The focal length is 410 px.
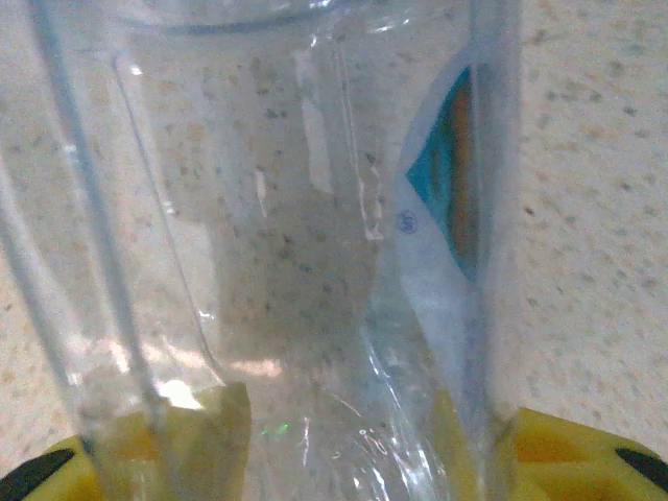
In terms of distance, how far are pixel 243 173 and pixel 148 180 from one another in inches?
0.87

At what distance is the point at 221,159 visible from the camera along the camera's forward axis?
0.092m

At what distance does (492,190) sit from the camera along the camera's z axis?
3.78 inches

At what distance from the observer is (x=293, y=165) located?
0.093 meters

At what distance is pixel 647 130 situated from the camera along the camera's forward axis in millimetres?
92

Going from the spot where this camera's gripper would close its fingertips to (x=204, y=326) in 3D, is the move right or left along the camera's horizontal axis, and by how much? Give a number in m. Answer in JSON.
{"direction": "left", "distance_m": 0.035}

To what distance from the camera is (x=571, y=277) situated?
0.102 metres

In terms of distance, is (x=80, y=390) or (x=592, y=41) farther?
(x=80, y=390)

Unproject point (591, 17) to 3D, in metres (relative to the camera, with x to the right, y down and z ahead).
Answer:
(0.054, -0.050, 0.085)

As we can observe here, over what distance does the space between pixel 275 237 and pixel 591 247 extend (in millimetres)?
78

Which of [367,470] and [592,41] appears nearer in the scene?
[592,41]

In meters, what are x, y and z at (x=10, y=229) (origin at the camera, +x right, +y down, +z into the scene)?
(-0.077, -0.006, 0.096)

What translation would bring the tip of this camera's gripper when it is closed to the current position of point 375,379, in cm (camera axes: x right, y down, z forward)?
(0.9, -0.1, 1.7)

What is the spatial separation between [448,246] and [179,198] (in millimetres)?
65

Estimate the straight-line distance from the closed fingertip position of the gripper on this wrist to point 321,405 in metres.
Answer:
0.021

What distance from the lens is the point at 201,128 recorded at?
0.297ft

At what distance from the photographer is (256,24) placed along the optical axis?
0.085m

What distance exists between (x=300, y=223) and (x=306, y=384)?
44 mm

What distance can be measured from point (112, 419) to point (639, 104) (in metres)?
0.154

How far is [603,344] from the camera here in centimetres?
10.8

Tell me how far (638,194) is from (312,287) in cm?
8.1

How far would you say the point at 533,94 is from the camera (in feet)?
0.293

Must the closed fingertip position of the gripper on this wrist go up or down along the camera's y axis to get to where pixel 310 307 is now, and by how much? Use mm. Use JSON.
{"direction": "up", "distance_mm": 21}

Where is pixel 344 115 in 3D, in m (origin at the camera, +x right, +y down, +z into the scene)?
(0.002, -0.031, 0.090)
